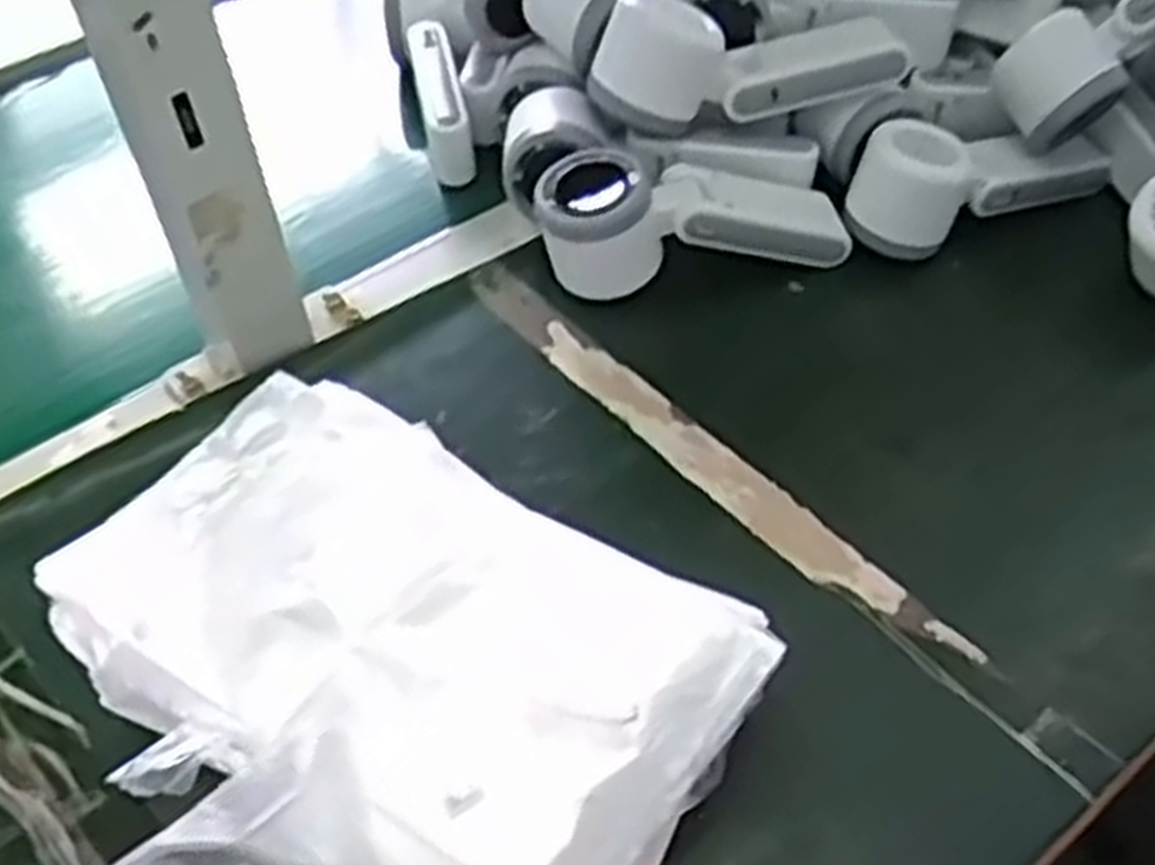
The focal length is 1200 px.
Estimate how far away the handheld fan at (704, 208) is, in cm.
62.2
